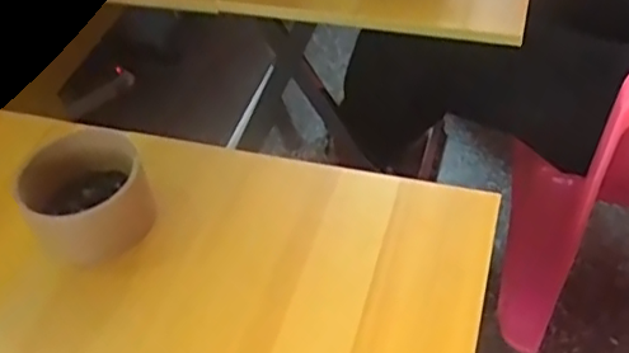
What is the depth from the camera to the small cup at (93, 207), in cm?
49.8
